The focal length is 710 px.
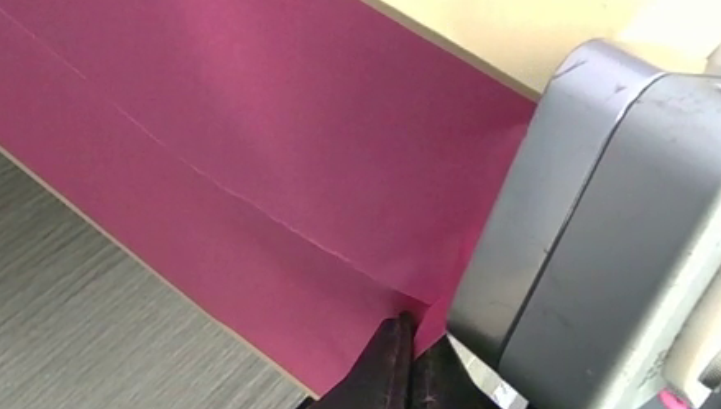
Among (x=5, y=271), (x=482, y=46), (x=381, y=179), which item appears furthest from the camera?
(x=5, y=271)

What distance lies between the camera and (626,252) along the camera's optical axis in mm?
75

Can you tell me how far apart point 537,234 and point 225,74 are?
0.067m

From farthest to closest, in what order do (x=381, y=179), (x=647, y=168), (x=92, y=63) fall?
(x=92, y=63) > (x=381, y=179) > (x=647, y=168)

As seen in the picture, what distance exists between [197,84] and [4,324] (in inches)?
7.90

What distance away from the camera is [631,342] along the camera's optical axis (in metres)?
0.077

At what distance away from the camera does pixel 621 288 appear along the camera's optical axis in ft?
0.251

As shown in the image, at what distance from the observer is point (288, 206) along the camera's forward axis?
0.137 m

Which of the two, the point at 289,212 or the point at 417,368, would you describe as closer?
the point at 417,368

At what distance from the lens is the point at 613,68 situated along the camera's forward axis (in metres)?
0.079

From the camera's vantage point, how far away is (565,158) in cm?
7.9

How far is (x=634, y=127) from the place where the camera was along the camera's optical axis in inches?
2.94

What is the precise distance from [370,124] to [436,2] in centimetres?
2.2

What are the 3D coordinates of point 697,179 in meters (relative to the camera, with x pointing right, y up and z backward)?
(0.034, 0.003, -0.070)

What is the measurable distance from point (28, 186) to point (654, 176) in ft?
0.907

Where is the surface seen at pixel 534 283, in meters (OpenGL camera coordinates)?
(0.021, -0.010, -0.084)

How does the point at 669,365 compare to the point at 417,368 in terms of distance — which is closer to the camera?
the point at 669,365

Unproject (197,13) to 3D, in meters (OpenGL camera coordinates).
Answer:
(-0.026, 0.031, -0.122)

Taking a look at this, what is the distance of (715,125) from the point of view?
0.071 m

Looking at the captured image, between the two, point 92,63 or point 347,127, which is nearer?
point 347,127

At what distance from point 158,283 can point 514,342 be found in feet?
0.876

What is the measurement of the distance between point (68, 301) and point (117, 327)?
24 mm

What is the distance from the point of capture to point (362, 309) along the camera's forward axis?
14.0cm
